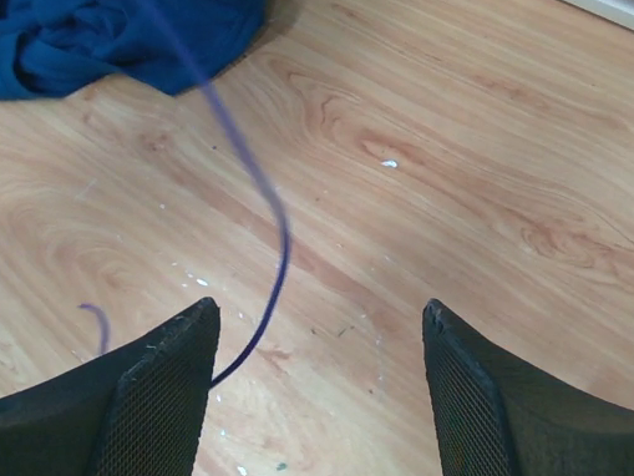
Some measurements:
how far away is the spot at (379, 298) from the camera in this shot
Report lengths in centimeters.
34.1 centimeters
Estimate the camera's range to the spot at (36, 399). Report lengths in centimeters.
8.1 centimeters
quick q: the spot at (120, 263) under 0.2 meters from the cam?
no
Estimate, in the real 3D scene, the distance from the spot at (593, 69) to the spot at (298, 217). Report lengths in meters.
0.224 meters
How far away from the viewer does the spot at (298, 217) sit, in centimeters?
37.3 centimeters
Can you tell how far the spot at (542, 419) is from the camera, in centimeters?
6.6 centimeters
